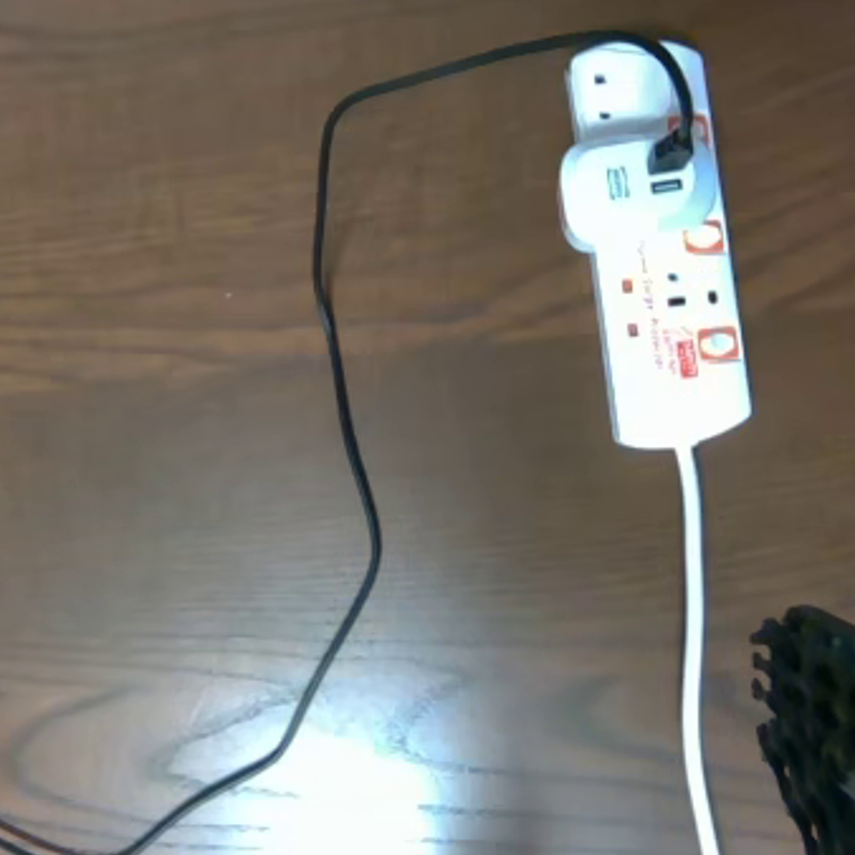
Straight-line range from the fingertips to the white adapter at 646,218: 34 cm.
